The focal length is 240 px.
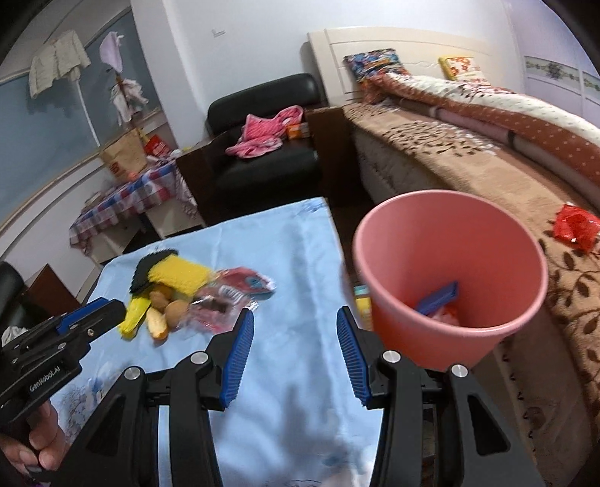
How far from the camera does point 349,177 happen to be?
1.170 meters

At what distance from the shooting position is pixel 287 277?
27.5 cm

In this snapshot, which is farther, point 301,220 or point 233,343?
point 301,220

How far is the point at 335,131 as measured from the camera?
1.026m

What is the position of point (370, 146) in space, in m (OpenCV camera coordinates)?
(0.285, -0.396, 0.868)

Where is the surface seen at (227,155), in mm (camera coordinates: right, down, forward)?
(-440, -541, 1314)

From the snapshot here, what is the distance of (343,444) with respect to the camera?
0.114 m

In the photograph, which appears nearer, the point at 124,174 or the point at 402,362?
the point at 402,362

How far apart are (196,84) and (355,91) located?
1179 mm

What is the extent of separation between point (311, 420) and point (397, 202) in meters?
0.264

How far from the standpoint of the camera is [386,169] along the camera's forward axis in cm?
76.8

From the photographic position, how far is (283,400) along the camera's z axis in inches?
6.31

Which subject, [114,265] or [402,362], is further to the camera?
[114,265]

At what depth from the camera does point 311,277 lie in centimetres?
25.4

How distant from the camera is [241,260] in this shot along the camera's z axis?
323mm

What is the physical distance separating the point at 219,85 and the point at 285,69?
0.504 m

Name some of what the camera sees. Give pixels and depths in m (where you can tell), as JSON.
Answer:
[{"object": "pink bin", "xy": [451, 286], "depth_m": 0.323}, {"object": "bed", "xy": [489, 168], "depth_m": 0.333}, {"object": "red wrapper", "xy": [577, 227]}]

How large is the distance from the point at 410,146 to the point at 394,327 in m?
0.522
